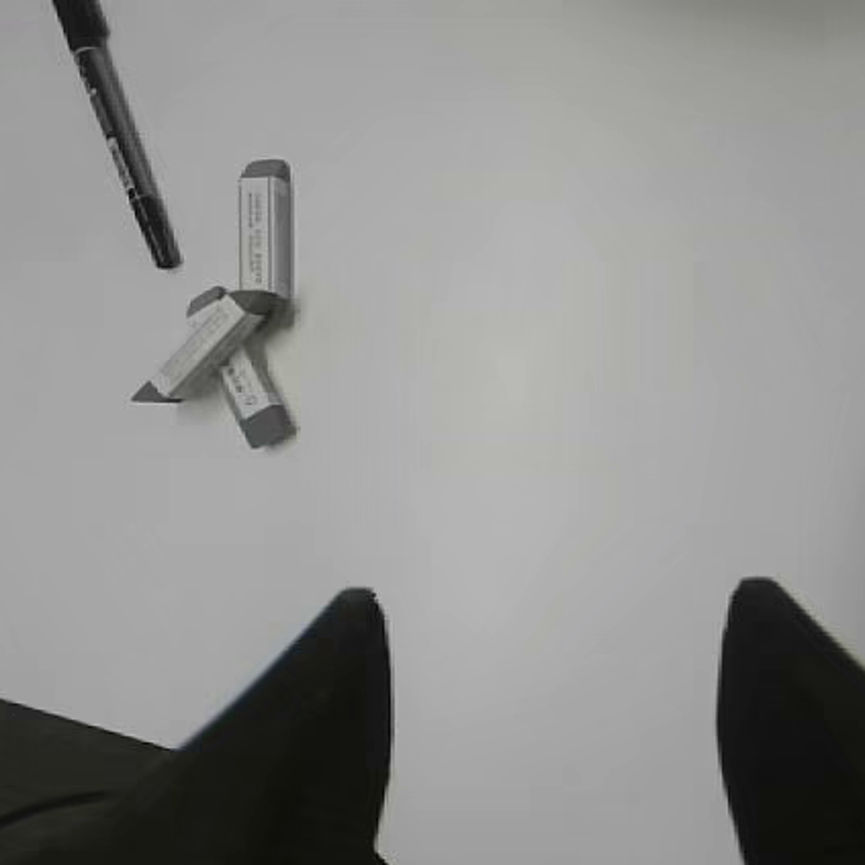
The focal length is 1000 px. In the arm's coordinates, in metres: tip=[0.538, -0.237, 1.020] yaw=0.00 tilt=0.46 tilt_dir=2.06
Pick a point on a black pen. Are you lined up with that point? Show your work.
Black pen: at (146, 205)
Going straight down, the gripper lands at: (696, 510)
Offset right in the picture ≈ -0.207 m
Offset up in the picture ≈ 0.114 m
Picture right, in the arm's axes = (cos(yaw), sin(yaw)) = (cos(0.00), sin(0.00)) = (1.000, 0.000)
Picture up, in the arm's axes = (-sin(yaw), cos(yaw)) = (0.000, 1.000)
Move = offset right × picture right + offset up × picture up = -0.207 × (1.000, 0.000) + 0.114 × (0.000, 1.000) = (-0.207, 0.114) m
Goal = tip + move = (0.538, -0.237) + (-0.207, 0.114) = (0.331, -0.123) m
Distance to move = √((-0.207)² + 0.114²) = 0.236 m
Lined up (within 0.02 m)? 0.236 ≥ 0.02, so no
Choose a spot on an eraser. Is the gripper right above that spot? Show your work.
Eraser: at (223, 317)
Going straight down, the gripper lands at: (696, 510)
Offset right in the picture ≈ -0.166 m
Offset up in the picture ≈ 0.069 m
Picture right, in the arm's axes = (cos(yaw), sin(yaw)) = (cos(0.00), sin(0.00)) = (1.000, 0.000)
Picture up, in the arm's axes = (-sin(yaw), cos(yaw)) = (0.000, 1.000)
Move = offset right × picture right + offset up × picture up = -0.166 × (1.000, 0.000) + 0.069 × (0.000, 1.000) = (-0.166, 0.069) m
Goal = tip + move = (0.538, -0.237) + (-0.166, 0.069) = (0.372, -0.168) m
Distance to move = √((-0.166)² + 0.069²) = 0.180 m
Lined up (within 0.02 m)? 0.180 ≥ 0.02, so no
